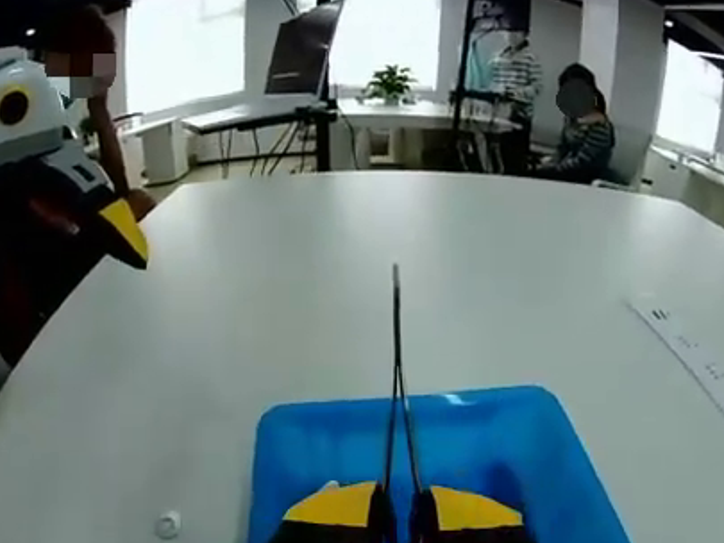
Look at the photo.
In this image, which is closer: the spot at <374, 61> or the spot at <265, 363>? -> spot at <265, 363>
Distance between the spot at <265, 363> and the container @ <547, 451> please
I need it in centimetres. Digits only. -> 18
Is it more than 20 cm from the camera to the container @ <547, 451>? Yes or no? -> no
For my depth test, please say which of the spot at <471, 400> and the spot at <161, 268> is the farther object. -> spot at <161, 268>
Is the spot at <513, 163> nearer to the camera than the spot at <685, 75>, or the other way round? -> spot at <513, 163>
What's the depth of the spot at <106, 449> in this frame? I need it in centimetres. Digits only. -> 17
